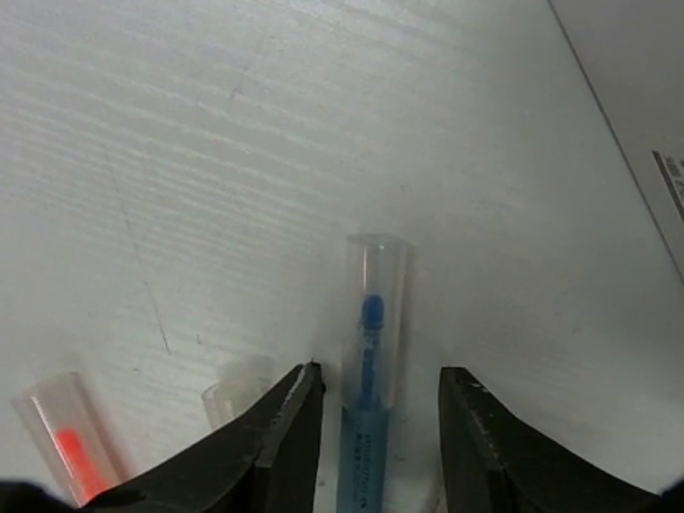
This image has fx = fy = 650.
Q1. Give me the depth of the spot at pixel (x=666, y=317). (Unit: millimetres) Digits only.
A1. 142

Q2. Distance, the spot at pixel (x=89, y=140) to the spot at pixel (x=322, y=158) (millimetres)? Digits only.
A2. 50

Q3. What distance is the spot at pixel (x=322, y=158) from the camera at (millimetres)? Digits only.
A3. 140

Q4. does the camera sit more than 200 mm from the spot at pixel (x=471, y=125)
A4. Nope

